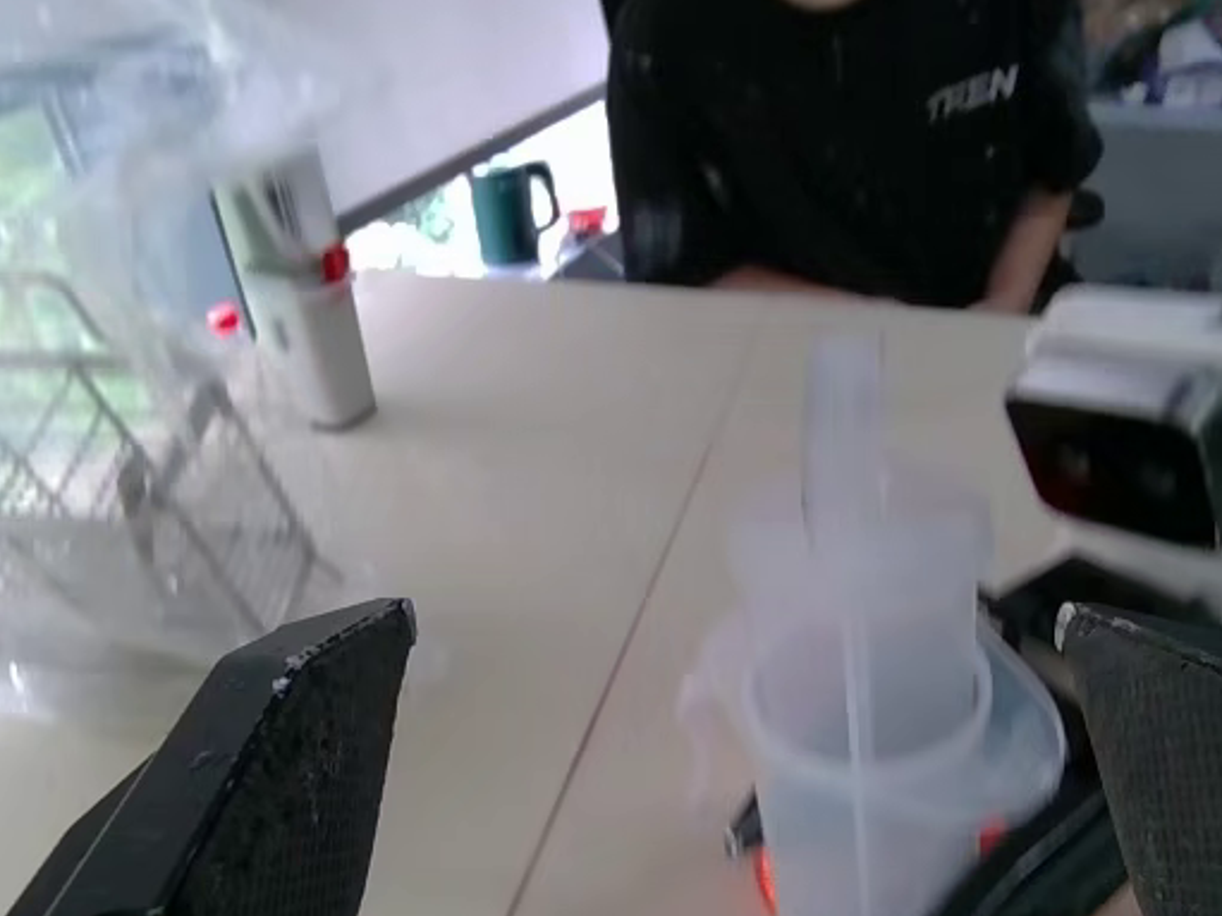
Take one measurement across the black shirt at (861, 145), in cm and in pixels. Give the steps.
Actual span ~ 48.3 cm
Endpoints: (613, 145), (1098, 145)
Apparent span = 1098 - 613 = 485 px
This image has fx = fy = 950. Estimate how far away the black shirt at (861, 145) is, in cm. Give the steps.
Distance from the camera = focal length * actual span / apparent span = 950 * 48.3 / 485 = 94.6 cm
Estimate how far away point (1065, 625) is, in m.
0.10
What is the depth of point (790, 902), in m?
0.15
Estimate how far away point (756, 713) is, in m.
0.13
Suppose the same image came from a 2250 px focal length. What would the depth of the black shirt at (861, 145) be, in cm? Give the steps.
Distance from the camera = focal length * actual span / apparent span = 2250 * 48.3 / 485 = 224.1 cm
